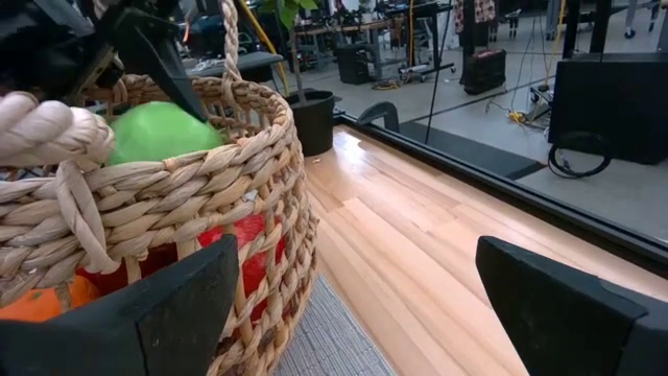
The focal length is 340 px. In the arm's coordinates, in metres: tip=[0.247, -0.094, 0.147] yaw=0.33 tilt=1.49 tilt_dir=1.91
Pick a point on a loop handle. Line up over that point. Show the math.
Loop handle: pixel (47, 132)
Where the gripper would land: below the image
Offset right in the image ≈ -0.083 m
Offset up in the image ≈ 0.001 m
Image right, in the arm's axes = (cos(yaw), sin(yaw)) = (cos(0.33), sin(0.33)) = (0.946, 0.324)
Image up, in the arm's axes = (-sin(yaw), cos(yaw)) = (-0.324, 0.946)
Move = offset right × image right + offset up × image up = -0.083 × (0.946, 0.324) + 0.001 × (-0.324, 0.946) = (-0.079, -0.026) m
Target = tip + move = (0.247, -0.094) + (-0.079, -0.026) = (0.168, -0.120) m
Length of the move = √((-0.079)² + (-0.026)²) = 0.083 m
Lined up to begin with (within 0.02 m)? 0.083 ≥ 0.02, so no
